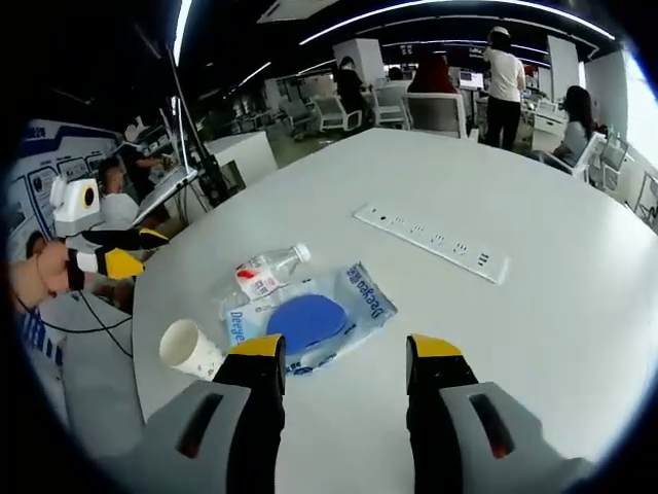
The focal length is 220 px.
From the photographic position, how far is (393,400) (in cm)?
17.3

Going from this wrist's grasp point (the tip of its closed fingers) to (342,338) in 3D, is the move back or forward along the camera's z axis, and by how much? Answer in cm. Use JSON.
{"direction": "forward", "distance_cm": 10.7}

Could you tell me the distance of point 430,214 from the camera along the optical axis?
0.386 m

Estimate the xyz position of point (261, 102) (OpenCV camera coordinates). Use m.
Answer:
(-1.935, -3.308, 4.213)

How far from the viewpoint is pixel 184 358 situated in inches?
6.44

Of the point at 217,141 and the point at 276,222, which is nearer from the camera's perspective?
the point at 276,222

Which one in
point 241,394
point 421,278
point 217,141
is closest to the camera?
point 241,394

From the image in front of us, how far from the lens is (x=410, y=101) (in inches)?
49.90

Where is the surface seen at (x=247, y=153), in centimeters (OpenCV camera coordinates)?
(-89.4, -80.9, 179.9)

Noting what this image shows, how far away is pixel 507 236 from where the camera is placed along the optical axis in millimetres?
300

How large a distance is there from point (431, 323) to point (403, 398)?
3.83 inches

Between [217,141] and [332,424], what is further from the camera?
[217,141]

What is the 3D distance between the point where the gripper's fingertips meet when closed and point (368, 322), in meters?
0.124

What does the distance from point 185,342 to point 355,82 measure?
3598 mm

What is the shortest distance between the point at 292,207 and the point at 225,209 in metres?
0.263

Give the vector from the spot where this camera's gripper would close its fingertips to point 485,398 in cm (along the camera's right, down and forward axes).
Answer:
(3.4, -0.6, -8.6)

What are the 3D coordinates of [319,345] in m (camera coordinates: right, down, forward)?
(-0.026, 0.124, 0.232)

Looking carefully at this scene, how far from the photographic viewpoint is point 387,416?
161mm

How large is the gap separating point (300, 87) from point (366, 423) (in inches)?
228.72

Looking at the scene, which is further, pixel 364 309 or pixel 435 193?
pixel 435 193

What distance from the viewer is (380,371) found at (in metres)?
0.203

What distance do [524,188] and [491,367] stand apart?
45.6 cm

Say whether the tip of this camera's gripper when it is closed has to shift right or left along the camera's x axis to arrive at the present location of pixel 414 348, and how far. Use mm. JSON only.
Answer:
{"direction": "right", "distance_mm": 22}

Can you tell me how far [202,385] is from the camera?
0.048 m

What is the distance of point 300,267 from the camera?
13.83 inches

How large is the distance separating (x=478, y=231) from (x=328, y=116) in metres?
3.104

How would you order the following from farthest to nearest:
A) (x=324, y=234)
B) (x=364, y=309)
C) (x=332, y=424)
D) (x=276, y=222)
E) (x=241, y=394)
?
(x=276, y=222), (x=324, y=234), (x=364, y=309), (x=332, y=424), (x=241, y=394)
